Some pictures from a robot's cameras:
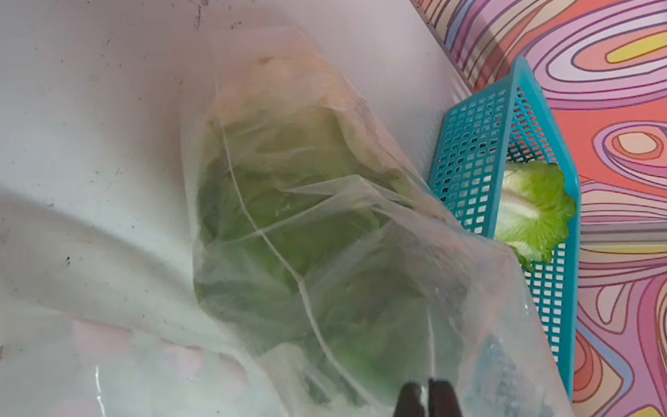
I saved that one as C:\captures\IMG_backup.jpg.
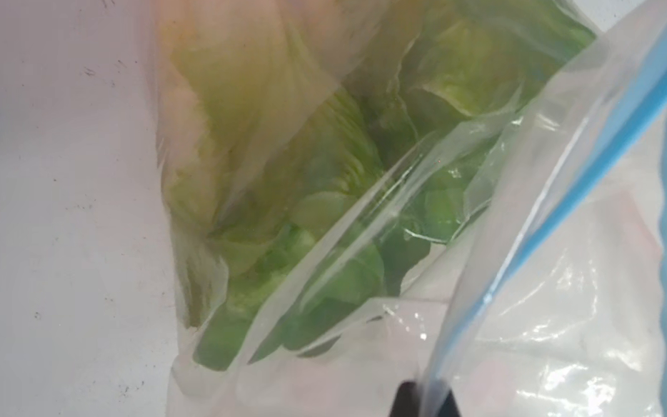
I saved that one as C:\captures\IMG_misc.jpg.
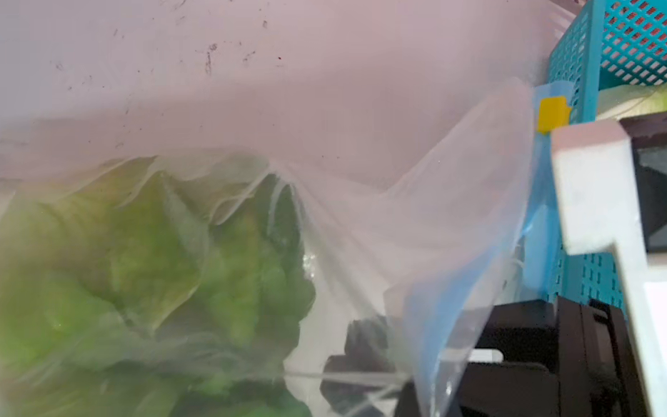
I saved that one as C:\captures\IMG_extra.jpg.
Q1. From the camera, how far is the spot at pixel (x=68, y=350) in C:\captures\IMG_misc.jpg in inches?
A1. 12.1 inches

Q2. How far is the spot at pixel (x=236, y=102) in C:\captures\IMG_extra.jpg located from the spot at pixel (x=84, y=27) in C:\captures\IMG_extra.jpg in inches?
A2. 4.0 inches

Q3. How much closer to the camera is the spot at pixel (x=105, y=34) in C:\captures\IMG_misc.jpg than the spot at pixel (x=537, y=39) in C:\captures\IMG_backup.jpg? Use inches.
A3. 10.4 inches

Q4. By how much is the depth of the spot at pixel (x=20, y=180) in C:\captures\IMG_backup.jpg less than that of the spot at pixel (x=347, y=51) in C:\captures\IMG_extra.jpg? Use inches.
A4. 5.3 inches

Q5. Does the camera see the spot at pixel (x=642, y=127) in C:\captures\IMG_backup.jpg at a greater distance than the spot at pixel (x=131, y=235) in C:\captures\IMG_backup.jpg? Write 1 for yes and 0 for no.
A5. 1

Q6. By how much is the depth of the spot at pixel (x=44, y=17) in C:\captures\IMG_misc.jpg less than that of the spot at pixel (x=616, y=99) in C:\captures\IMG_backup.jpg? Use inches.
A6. 12.2 inches

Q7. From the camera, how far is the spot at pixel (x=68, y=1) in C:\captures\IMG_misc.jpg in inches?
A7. 11.7 inches

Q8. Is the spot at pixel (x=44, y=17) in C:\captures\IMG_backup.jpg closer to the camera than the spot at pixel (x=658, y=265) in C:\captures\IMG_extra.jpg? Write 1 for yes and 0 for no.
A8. 0

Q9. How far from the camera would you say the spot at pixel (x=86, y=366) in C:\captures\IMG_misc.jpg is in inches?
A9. 12.0 inches

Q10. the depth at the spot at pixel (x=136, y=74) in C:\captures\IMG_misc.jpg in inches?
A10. 11.6 inches

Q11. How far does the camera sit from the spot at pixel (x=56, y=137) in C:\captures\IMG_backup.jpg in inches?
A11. 10.4 inches

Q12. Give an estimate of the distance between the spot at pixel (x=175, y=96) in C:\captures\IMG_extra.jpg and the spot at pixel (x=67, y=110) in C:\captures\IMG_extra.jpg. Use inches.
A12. 2.4 inches

